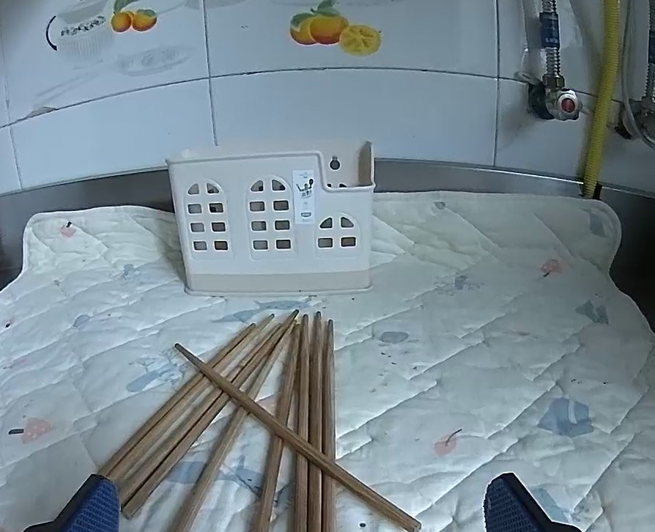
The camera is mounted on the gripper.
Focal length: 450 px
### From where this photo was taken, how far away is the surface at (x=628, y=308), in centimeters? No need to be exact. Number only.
41

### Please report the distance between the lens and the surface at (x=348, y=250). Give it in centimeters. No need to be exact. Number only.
43

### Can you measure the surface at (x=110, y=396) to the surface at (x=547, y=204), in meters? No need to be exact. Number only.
0.48

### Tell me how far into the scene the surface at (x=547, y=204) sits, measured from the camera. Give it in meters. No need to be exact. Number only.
0.47

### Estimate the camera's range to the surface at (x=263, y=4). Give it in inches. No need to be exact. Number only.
18

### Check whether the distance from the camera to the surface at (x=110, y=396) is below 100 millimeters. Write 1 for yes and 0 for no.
0

